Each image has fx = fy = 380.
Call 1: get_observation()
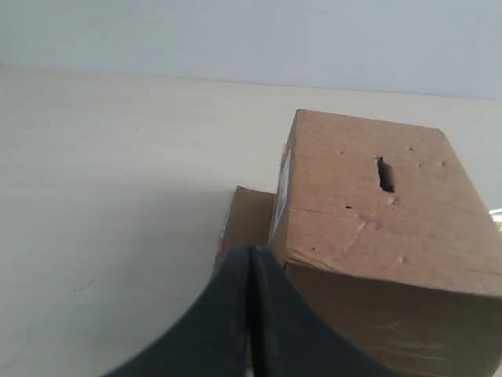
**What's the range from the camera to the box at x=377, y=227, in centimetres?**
23.5

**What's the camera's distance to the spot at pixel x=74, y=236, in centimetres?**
35.3

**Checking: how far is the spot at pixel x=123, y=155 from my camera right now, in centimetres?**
46.2

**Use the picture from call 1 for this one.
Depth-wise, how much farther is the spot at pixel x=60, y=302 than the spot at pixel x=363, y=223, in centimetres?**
6.0

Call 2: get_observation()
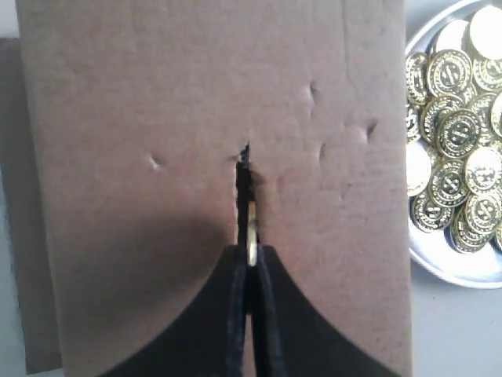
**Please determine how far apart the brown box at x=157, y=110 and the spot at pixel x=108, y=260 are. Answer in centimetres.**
5.3

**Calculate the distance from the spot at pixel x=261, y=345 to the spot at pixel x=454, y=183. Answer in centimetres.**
24.5

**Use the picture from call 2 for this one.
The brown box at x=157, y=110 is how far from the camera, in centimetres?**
13.0

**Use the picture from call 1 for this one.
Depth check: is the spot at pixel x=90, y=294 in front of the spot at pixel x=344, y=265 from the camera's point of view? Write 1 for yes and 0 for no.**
0

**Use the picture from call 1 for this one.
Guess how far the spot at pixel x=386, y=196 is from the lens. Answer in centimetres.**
26.1

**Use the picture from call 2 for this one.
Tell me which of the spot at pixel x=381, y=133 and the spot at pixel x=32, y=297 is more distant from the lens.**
spot at pixel x=32, y=297

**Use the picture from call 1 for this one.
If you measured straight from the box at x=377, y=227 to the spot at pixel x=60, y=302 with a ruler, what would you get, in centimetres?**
23.9

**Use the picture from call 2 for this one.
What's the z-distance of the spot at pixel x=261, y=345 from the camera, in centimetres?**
8.1

